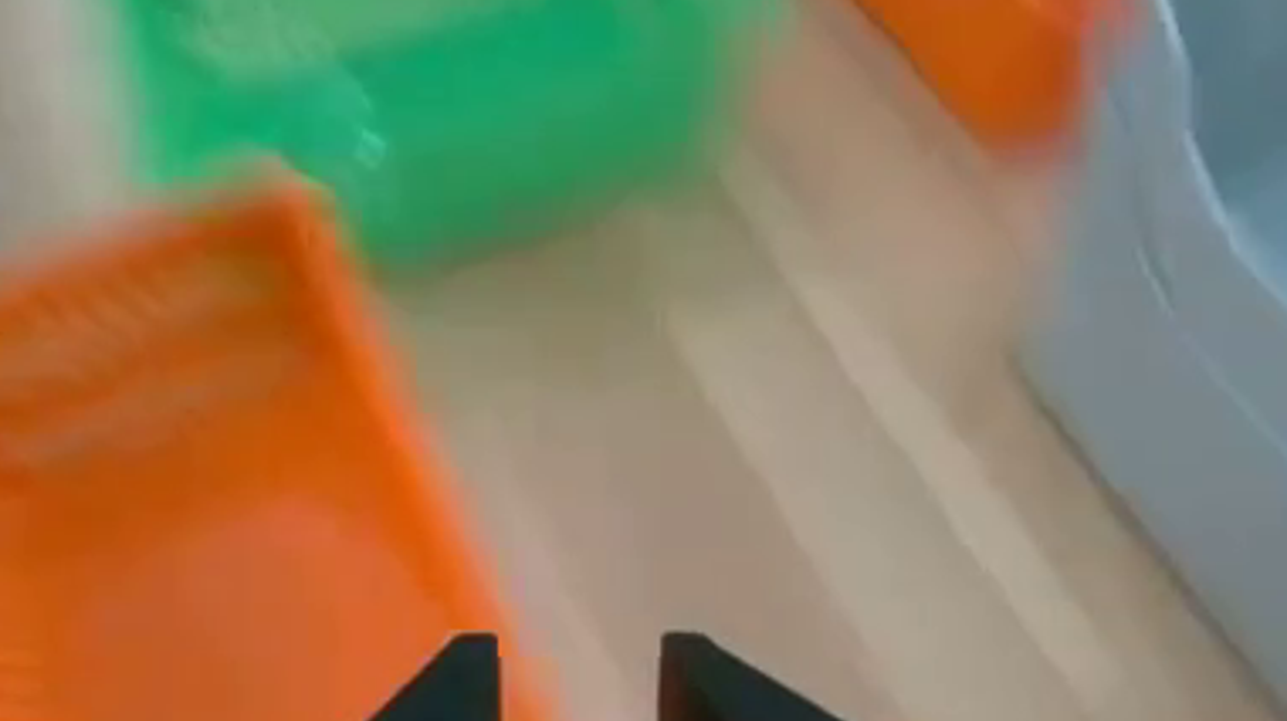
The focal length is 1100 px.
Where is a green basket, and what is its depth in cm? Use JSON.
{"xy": [472, 52], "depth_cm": 32.6}
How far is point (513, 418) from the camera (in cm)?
26.4
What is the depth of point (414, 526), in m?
0.248
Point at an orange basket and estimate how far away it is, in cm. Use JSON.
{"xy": [154, 577], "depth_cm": 25.4}
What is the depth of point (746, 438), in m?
0.254
